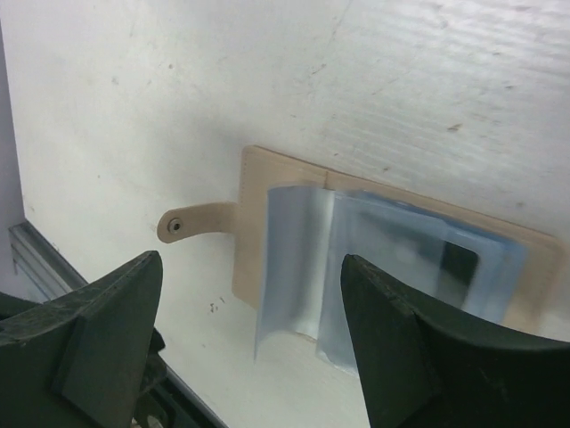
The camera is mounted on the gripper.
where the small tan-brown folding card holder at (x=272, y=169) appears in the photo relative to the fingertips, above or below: Above.
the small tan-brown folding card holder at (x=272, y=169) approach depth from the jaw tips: 7.9 centimeters.
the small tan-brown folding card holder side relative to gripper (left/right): Right.
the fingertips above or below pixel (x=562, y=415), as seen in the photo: Above.
